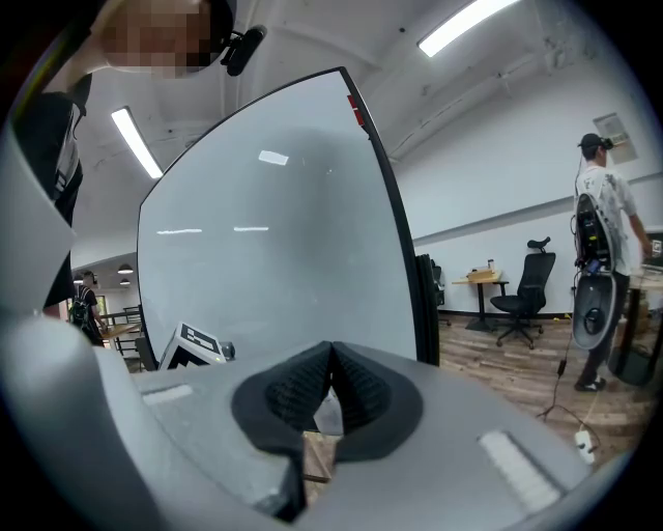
The distance between the lens and the spot at pixel (351,193) is 10.5 inches.
The estimated depth of the spot at pixel (385,269) from the camera is 10.1 inches.
Of the spot at pixel (444,201) and the spot at pixel (474,213), the lower depth value goes to the spot at pixel (474,213).
Out of the spot at pixel (330,219) and the spot at pixel (429,250), the one further from the camera is the spot at pixel (429,250).
Measured from the camera, the spot at pixel (338,240) is 10.7 inches away.
